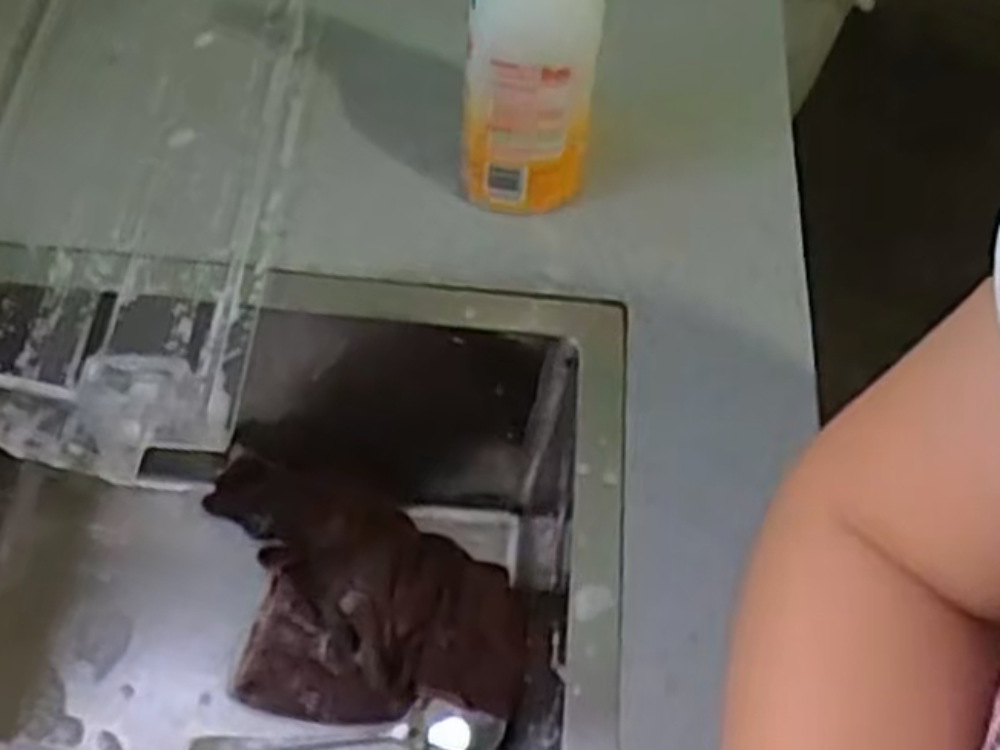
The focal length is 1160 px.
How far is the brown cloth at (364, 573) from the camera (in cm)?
70.6
